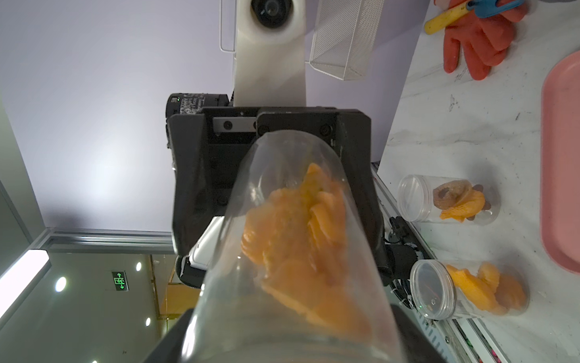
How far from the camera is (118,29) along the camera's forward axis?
55.7 cm

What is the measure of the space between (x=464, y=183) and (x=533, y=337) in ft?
0.618

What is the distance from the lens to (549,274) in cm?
31.7

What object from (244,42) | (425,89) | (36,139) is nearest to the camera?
(244,42)

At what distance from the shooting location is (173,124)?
0.492ft

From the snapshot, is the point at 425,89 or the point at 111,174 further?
the point at 111,174

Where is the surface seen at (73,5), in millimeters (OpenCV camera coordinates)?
(-444, -336, 529)

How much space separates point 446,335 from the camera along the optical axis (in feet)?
1.555

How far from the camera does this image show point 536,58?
0.335 meters

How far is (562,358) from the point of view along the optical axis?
304 mm

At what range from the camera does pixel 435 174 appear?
51.4cm

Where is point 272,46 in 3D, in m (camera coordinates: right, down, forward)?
(-0.010, -0.076, 0.157)

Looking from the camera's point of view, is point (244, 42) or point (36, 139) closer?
point (244, 42)

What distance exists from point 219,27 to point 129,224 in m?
0.604

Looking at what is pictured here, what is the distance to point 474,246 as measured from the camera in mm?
421

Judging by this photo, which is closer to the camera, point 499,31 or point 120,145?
point 499,31

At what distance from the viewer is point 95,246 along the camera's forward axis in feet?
2.662

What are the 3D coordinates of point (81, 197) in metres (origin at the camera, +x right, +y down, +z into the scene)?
(-0.591, 0.041, 0.759)

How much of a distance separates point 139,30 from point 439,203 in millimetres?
657

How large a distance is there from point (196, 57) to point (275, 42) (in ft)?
1.711

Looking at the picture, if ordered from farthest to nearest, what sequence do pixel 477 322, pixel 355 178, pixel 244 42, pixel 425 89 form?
1. pixel 425 89
2. pixel 477 322
3. pixel 244 42
4. pixel 355 178

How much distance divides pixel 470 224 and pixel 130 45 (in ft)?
2.427

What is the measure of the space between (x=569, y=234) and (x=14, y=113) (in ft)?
3.424
